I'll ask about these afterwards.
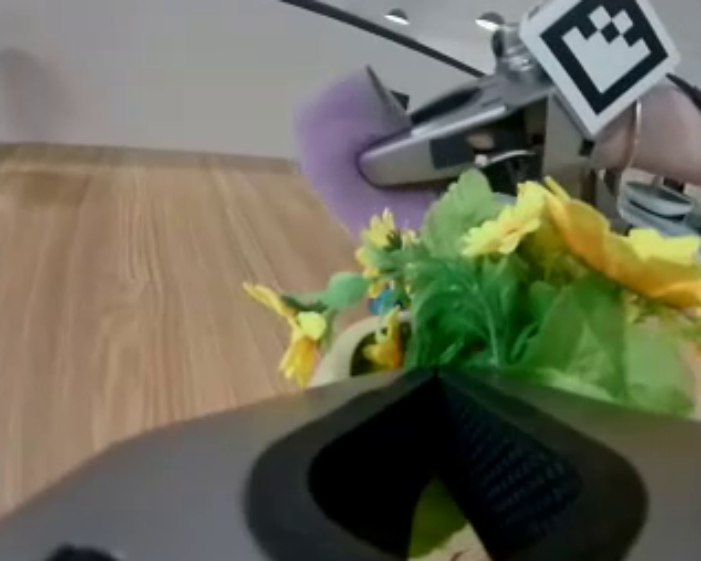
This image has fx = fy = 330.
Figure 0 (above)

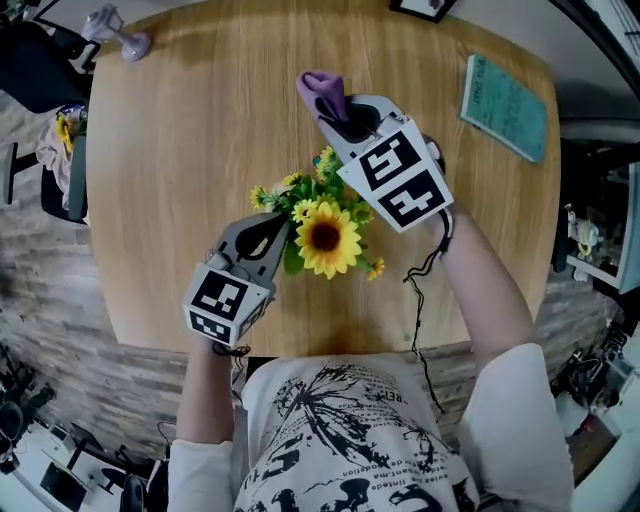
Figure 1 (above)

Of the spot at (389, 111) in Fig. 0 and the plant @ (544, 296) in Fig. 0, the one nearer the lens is the plant @ (544, 296) in Fig. 0.
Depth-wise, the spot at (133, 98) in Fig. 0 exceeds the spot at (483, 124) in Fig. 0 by 0.222 meters.
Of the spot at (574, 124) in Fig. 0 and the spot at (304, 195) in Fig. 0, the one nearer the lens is the spot at (574, 124) in Fig. 0.
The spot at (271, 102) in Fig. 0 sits 0.458 meters from the camera.
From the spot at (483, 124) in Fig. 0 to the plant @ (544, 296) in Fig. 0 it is 0.102 meters.
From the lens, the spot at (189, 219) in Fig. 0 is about 0.321 meters away.
